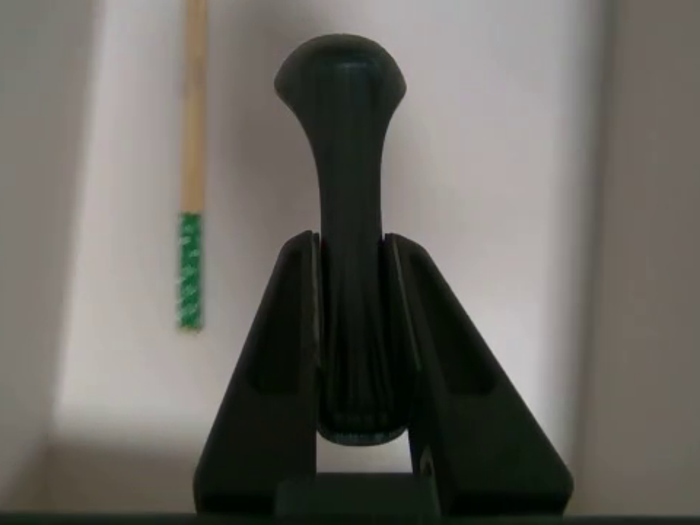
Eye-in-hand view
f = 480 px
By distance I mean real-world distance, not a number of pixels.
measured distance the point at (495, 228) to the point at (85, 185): 26.9 cm
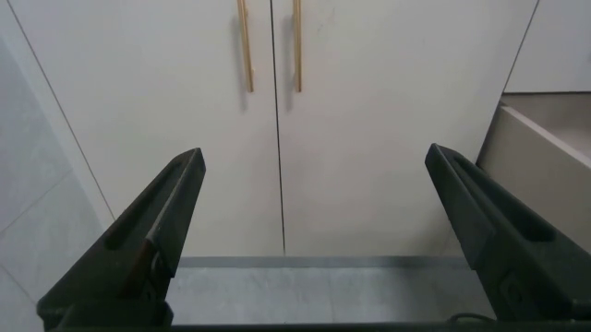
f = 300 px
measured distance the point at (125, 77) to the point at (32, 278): 39.1 cm
